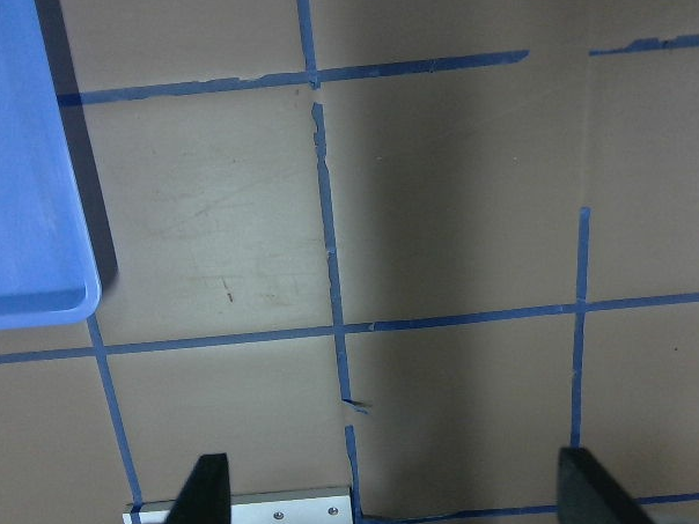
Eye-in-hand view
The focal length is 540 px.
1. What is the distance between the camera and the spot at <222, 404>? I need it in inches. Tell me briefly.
The estimated depth of the spot at <222, 404> from the camera is 22 in.
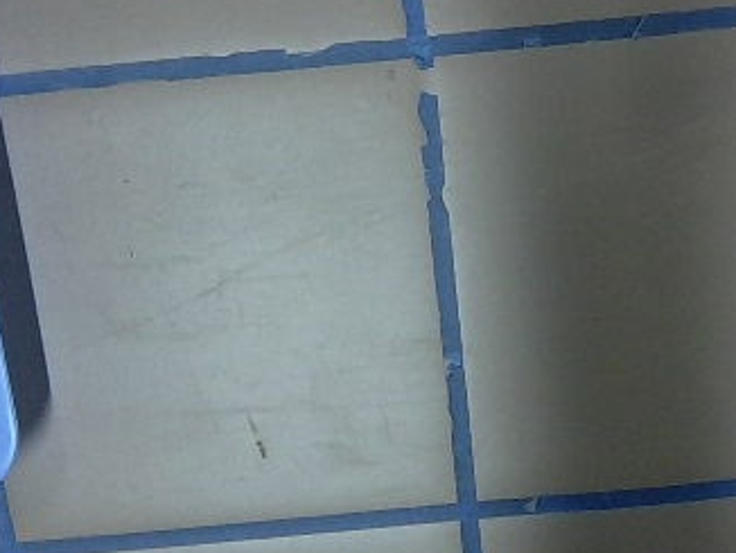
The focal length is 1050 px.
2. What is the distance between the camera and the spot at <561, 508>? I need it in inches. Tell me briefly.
The estimated depth of the spot at <561, 508> from the camera is 21 in.
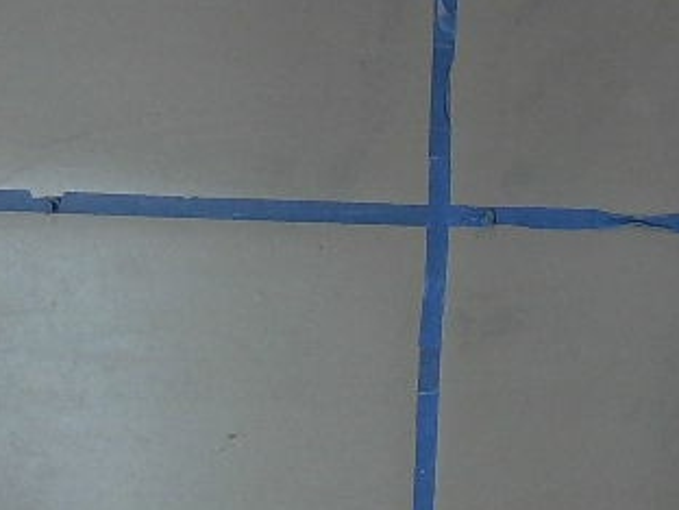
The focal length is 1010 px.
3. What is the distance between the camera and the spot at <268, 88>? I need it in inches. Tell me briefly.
The estimated depth of the spot at <268, 88> from the camera is 18 in.
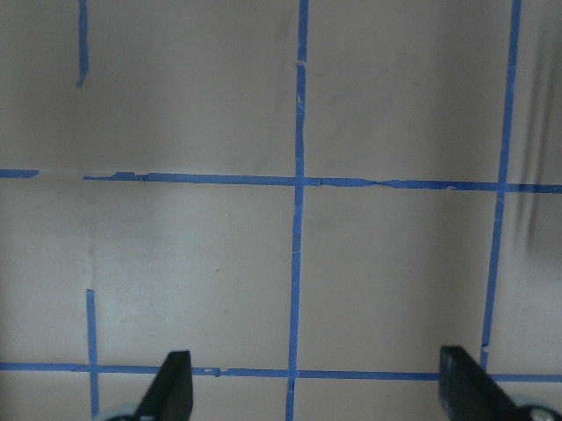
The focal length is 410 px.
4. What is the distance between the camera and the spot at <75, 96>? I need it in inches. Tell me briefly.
The estimated depth of the spot at <75, 96> from the camera is 18 in.
